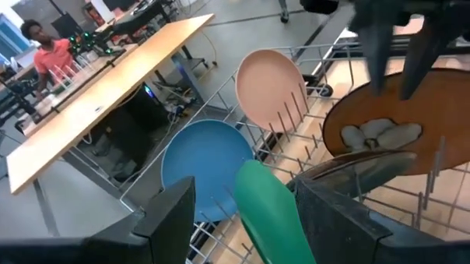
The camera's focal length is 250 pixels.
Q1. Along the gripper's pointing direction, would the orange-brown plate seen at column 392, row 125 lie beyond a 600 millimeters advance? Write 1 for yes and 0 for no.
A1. 0

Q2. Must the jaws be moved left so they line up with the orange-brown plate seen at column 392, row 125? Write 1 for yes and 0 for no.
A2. 0

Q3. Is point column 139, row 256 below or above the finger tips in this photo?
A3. below

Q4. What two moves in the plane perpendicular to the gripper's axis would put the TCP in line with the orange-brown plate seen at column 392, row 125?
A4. right by 219 millimeters, down by 39 millimeters

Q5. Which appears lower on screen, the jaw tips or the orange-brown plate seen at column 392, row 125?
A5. the jaw tips

